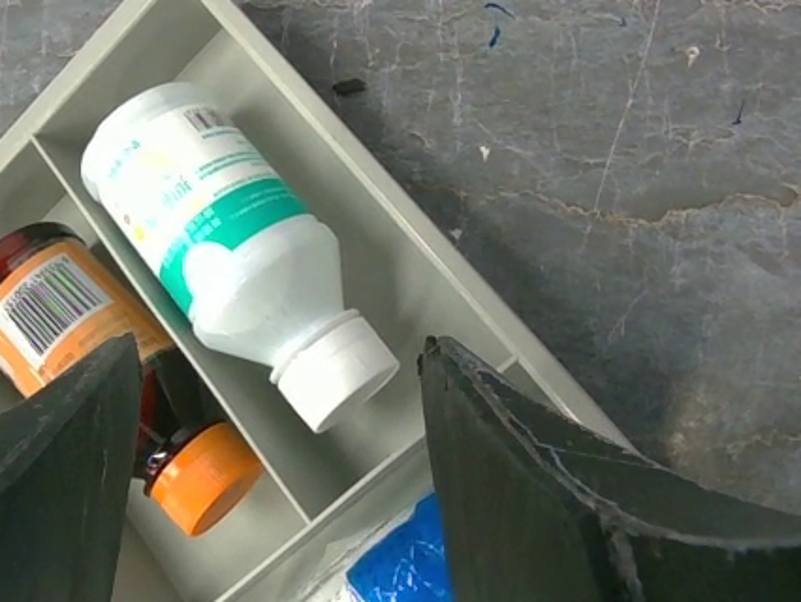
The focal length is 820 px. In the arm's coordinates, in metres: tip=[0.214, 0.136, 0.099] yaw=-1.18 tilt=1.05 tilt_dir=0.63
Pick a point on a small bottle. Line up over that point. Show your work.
Small bottle: pixel (234, 243)
Going straight down, the gripper lands at: (366, 352)
Offset right in the image ~ -0.031 m
Offset up in the image ~ 0.027 m
Image right, in the arm's axes = (cos(yaw), sin(yaw)) = (cos(-1.18), sin(-1.18)) = (0.381, -0.925)
Image up, in the arm's axes = (-sin(yaw), cos(yaw)) = (0.925, 0.381)
Move = offset right * image right + offset up * image up = -0.031 * (0.381, -0.925) + 0.027 * (0.925, 0.381) = (0.013, 0.039) m
New position = tip + move = (0.214, 0.136) + (0.013, 0.039) = (0.227, 0.175) m
Length of the move = sqrt(0.013**2 + 0.039**2) = 0.041 m
Lined up already (within 0.02 m)? 0.041 >= 0.02, so no
